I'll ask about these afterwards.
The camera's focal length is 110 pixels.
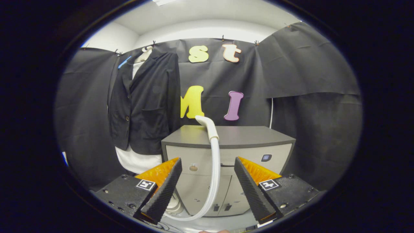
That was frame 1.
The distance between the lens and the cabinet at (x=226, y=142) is 0.347 m.
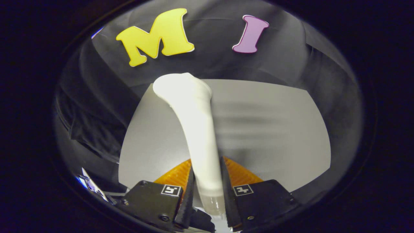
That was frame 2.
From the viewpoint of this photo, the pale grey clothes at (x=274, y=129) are 0.193 m away.
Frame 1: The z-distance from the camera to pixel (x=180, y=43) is 0.775 m.
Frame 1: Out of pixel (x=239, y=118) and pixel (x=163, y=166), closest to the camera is pixel (x=163, y=166).
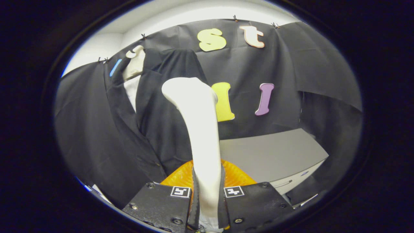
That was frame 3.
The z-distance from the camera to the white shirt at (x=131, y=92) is 0.264 m.
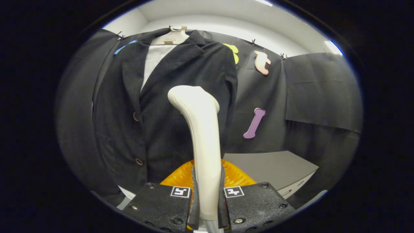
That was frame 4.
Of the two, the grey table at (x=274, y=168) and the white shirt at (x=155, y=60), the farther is the grey table.
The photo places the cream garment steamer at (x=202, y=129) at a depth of 0.117 m.
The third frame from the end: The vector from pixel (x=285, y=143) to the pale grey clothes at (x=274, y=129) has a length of 0.042 m.
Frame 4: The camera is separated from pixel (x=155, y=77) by 0.179 m.
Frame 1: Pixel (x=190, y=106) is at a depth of 0.864 m.
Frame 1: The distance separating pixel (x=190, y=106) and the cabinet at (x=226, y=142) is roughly 0.603 m.
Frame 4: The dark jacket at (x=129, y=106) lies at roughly 0.175 m from the camera.
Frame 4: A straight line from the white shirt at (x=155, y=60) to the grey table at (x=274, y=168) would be 0.609 m long.
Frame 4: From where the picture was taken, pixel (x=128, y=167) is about 0.183 m away.
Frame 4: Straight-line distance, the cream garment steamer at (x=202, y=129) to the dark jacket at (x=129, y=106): 0.176 m.
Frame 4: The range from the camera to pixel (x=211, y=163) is 0.105 m.
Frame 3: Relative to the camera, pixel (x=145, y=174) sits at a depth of 0.371 m.
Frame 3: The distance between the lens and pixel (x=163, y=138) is 0.301 m.
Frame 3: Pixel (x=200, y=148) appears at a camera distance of 0.111 m.
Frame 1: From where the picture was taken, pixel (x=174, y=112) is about 0.477 m away.
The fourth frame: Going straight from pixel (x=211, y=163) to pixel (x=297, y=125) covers 0.987 m.
